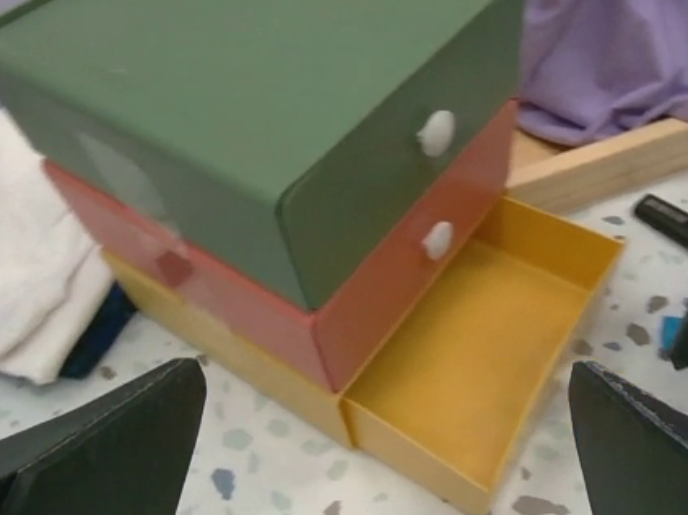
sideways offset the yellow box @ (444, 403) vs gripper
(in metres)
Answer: 0.025 to the right
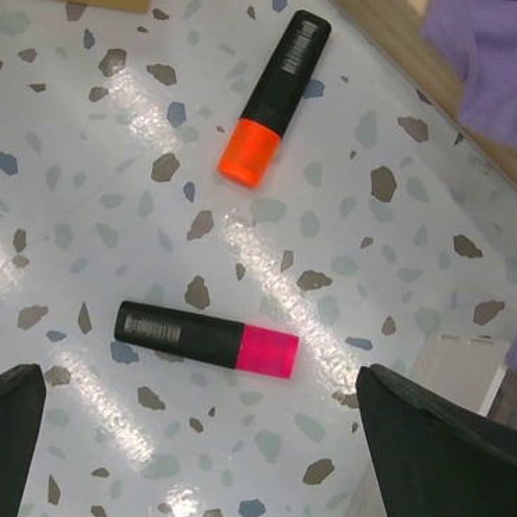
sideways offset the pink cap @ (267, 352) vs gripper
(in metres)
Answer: 0.038 to the right
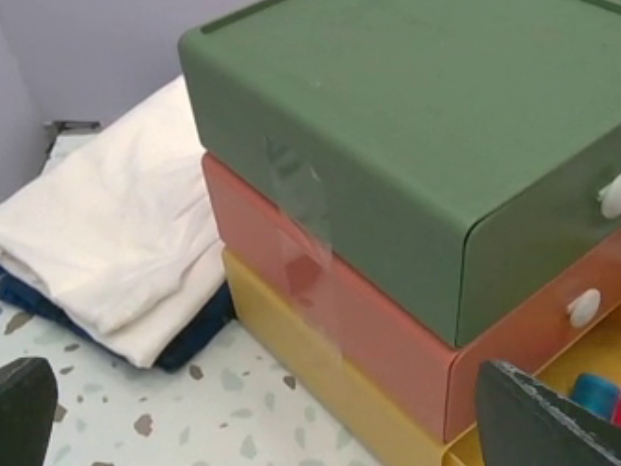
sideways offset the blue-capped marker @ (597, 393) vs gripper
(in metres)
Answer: 0.183 to the right
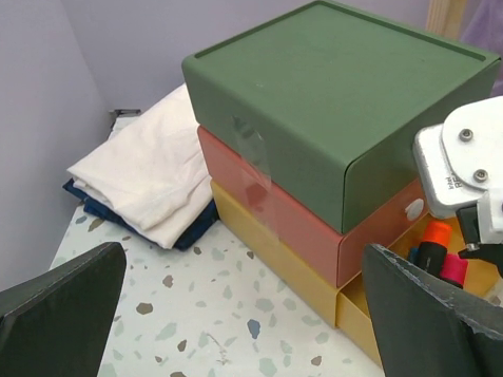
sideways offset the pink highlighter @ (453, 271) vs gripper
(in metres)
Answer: 0.200 to the right
